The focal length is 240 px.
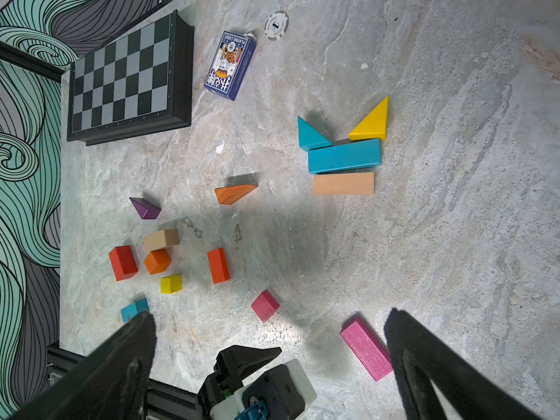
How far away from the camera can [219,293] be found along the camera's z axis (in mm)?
381

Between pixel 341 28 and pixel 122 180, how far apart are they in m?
0.487

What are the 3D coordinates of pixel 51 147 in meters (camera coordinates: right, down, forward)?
(-0.666, -0.170, 0.650)

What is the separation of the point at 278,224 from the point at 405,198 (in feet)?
0.541

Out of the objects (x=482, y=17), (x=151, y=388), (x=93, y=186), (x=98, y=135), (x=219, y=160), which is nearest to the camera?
(x=482, y=17)

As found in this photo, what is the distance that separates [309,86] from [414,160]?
17.0 cm

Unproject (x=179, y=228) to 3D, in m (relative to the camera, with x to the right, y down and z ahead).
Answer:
(-0.185, 0.031, 0.423)

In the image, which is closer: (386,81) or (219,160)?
(386,81)

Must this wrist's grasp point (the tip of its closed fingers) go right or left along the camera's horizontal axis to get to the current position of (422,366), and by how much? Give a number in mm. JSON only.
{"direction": "right", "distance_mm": 51}

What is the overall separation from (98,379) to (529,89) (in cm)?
39.0

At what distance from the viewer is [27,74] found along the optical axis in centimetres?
60.4

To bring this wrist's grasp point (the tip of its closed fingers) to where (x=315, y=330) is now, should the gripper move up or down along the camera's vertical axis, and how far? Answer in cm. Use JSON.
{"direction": "down", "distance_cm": 10.0}

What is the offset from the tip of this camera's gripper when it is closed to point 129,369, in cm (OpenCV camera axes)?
(-4.9, 0.3, -1.5)

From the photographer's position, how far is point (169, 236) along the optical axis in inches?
16.23

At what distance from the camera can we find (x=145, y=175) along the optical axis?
465mm

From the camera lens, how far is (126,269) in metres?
0.447

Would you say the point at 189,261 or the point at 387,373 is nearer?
the point at 387,373

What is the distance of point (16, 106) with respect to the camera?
58.7 cm

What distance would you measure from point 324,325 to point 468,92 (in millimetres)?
306

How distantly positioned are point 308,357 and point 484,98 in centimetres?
35.2

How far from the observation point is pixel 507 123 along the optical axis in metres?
0.257

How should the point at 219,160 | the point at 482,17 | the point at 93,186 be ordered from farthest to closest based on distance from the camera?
the point at 93,186 → the point at 219,160 → the point at 482,17

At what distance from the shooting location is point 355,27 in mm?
321

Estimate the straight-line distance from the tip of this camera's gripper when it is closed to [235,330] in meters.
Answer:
0.305

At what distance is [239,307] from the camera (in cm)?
36.5

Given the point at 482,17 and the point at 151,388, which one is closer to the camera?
the point at 482,17

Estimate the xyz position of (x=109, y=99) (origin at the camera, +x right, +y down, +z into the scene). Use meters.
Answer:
(-0.352, -0.213, 0.466)
